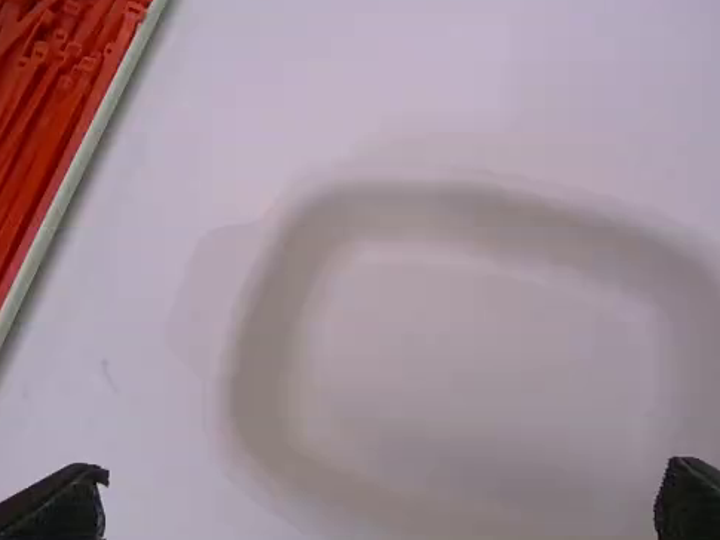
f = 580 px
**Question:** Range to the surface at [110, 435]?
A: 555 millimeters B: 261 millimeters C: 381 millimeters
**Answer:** B

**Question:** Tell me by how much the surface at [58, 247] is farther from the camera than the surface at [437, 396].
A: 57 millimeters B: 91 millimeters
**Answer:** A

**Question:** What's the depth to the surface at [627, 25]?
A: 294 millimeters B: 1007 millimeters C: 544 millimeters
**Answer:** A

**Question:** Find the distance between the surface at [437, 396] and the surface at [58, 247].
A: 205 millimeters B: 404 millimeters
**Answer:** A

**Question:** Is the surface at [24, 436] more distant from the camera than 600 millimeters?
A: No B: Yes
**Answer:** A

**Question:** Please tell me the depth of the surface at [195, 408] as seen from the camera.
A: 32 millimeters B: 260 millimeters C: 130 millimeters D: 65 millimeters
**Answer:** B

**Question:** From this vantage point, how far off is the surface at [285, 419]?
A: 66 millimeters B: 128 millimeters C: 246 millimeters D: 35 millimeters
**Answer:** C

